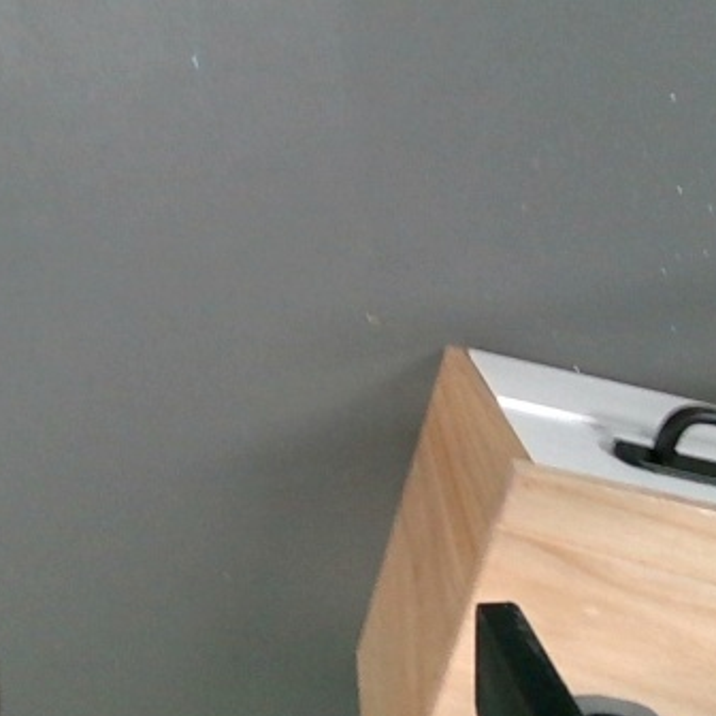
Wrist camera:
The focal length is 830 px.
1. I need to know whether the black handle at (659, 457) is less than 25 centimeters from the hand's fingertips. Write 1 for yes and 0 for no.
0
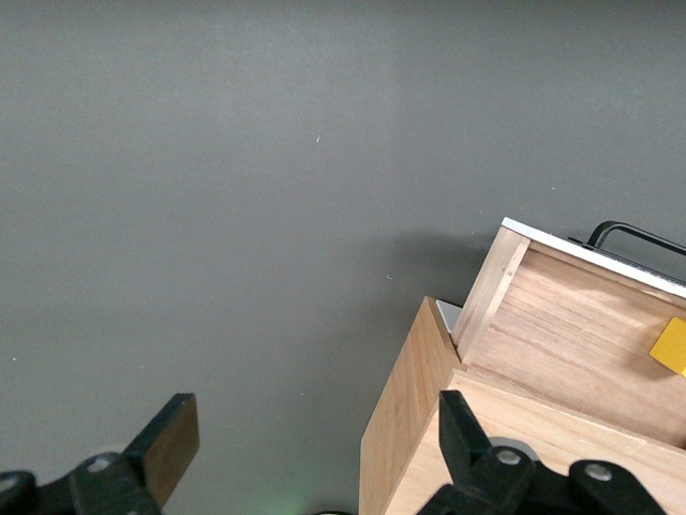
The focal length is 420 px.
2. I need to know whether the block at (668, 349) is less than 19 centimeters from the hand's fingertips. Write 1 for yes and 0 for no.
0
